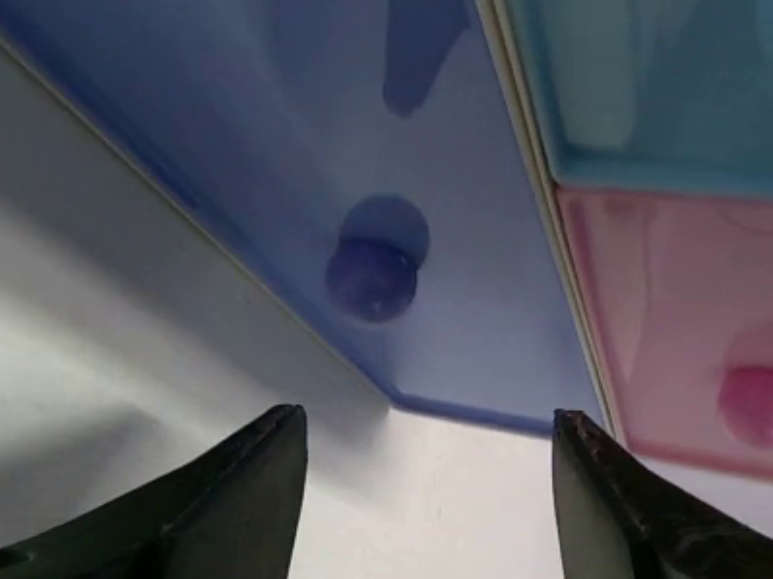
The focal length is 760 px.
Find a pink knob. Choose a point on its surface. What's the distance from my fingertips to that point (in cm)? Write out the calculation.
Where the fingertips would meet: pixel (425, 424), depth ≈ 14.9 cm
Pink knob: pixel (762, 403), depth ≈ 15.9 cm
Ahead = object depth - fingertip depth = 15.9 - 14.9 = 1.0 cm
Right of the fingertips ≈ 7.0 cm
Down from the fingertips ≈ -0.3 cm
Straight-line distance = √(ahead² + right² + down²) = √(1.0² + 7.0² + (-0.3)²) = 7.1 cm
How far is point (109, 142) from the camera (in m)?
0.14
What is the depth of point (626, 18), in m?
0.08
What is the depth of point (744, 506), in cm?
83.6
